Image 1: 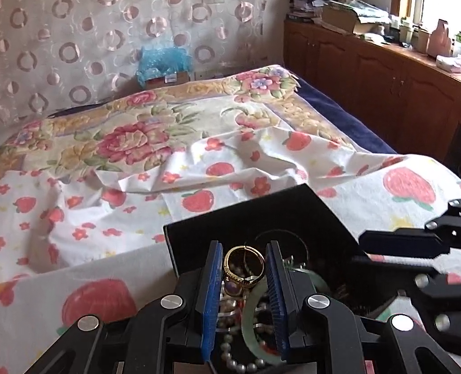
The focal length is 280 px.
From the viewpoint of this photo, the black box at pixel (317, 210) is 222 mm away.
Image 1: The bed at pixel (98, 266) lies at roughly 242 mm from the camera.
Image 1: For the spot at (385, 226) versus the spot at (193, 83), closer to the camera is the spot at (385, 226).
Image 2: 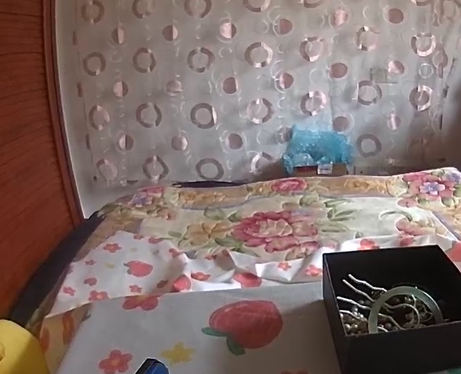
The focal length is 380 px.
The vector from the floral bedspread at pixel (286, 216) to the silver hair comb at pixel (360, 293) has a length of 903 mm.
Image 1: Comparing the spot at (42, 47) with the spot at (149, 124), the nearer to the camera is the spot at (149, 124).
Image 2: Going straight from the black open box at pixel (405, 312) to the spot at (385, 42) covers 1986 mm.
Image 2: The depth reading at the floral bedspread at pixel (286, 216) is 1258 mm.
